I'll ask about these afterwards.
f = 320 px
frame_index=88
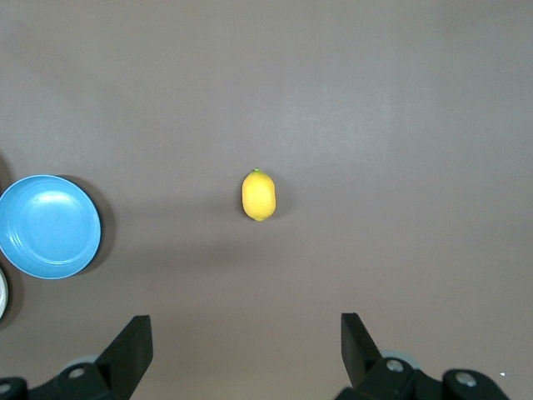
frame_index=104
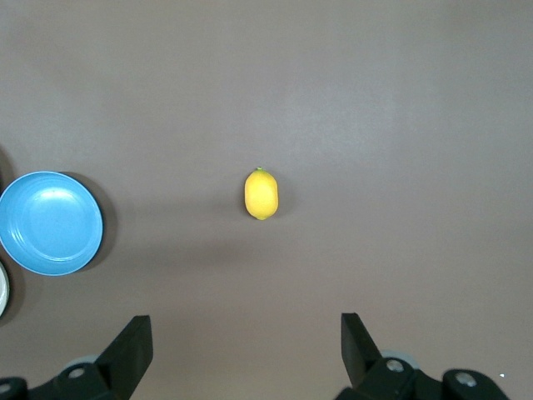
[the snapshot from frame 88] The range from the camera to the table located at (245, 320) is 25.2 inches.
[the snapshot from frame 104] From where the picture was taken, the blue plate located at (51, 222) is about 24.1 inches away.
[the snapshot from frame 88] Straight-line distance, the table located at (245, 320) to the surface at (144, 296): 8.1 inches.
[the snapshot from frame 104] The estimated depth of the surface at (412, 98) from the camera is 22.8 inches.
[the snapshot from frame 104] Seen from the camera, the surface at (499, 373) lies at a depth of 25.4 inches.
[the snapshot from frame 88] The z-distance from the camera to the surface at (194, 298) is 25.0 inches.
